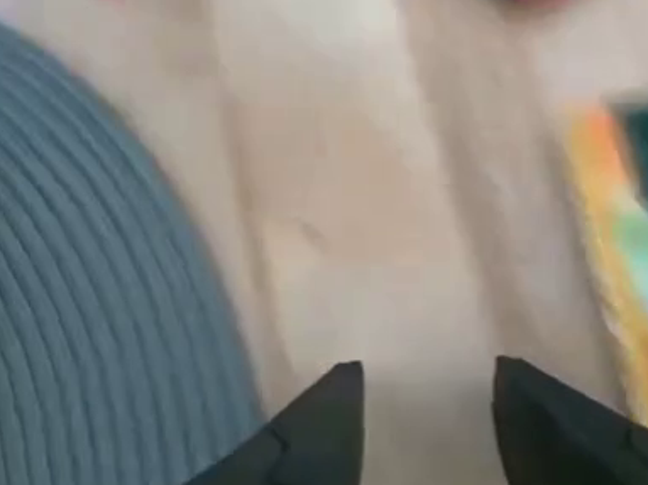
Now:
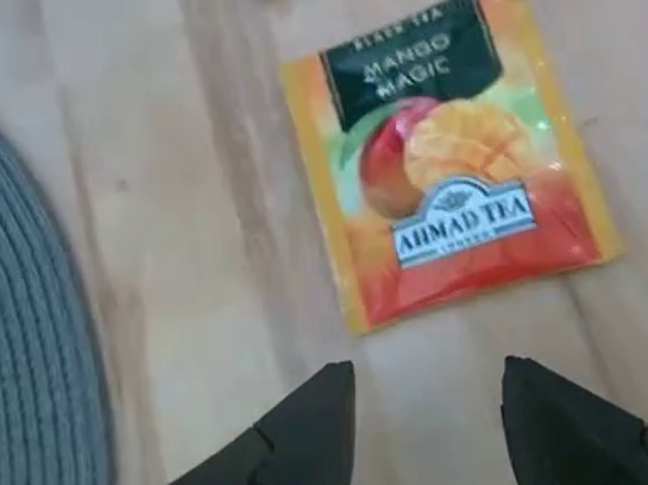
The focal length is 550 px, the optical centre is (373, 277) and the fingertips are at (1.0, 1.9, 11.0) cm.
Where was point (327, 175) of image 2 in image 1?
[624, 267]
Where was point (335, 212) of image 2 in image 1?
[634, 315]
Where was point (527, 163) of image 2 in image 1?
out of view
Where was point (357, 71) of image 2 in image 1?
out of view
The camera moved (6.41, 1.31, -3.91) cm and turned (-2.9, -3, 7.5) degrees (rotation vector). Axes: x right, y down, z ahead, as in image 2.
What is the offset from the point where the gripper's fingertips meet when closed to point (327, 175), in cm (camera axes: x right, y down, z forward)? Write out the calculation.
Same point in image 1: (624, 267)
Lens distortion: small
Corrected for the turn = (624, 267) rotated by (2.9, 3, -7.5) degrees = (655, 203)
Disparity in x = 655 - 327 = 328 px
Pixels from centre = 655 - 373 = 282 px
Depth = (focal length · move right - pixels from centre · move ahead) / disparity = (550 · 6.41 - 282 · (-3.91)) / 328 = (3525.5 - (-1102.62)) / 328 = 4628.12 / 328 = 14.1 cm
Right of the camera = (x - centre x) · depth / focal length = (327 - 373) · 14.1 / 550 = -1.2 cm
Down from the camera = (y - centre y) · depth / focal length = (175 - 277) · 14.1 / 550 = -2.6 cm
Offset = (right, down, depth) - fingertips = (-1.2, -2.6, 14.1) - (1.0, 1.9, 11.0) = (-2.2, -4.5, 3.1) cm
Between the fingers? no
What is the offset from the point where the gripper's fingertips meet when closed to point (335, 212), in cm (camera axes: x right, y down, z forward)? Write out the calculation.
Same point in image 1: (634, 315)
Lens distortion: small
Corrected for the turn = (634, 315) rotated by (2.9, 3, -7.5) degrees = (671, 251)
Disparity in x = 671 - 335 = 336 px
Pixels from centre = 671 - 373 = 298 px
Depth = (focal length · move right - pixels from centre · move ahead) / disparity = (550 · 6.41 - 298 · (-3.91)) / 336 = (3525.5 - (-1165.18)) / 336 = 4690.68 / 336 = 14.0 cm
Right of the camera = (x - centre x) · depth / focal length = (335 - 373) · 14.0 / 550 = -1.0 cm
Down from the camera = (y - centre y) · depth / focal length = (212 - 277) · 14.0 / 550 = -1.7 cm
Offset = (right, down, depth) - fingertips = (-1.0, -1.7, 14.0) - (1.0, 1.9, 11.0) = (-2.0, -3.6, 3.0) cm
Between the fingers? no
